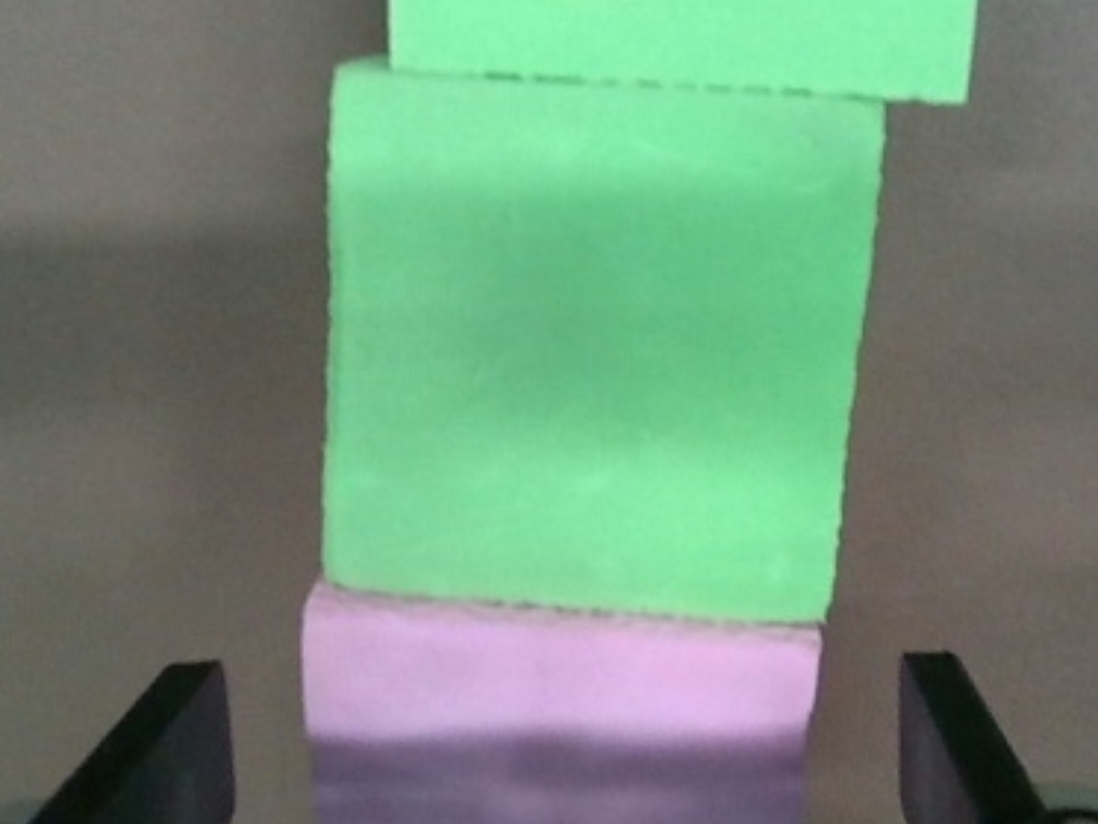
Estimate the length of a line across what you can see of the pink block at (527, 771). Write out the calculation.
Actual size ≈ 6.3 cm
Edge pixels: (313, 771), (805, 771)
Size in pixels = 805 − 313 = 492 px
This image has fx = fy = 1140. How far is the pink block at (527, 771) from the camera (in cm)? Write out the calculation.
Distance from the camera = focal length × actual size ÷ size in pixels = 1140 × 6.3 ÷ 492 = 14.6 cm
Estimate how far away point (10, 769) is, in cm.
20.4
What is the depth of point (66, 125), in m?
0.179
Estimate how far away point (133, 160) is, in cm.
18.0
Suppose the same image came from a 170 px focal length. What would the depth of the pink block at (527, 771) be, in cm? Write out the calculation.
Distance from the camera = focal length × actual size ÷ size in pixels = 170 × 6.3 ÷ 492 = 2.2 cm
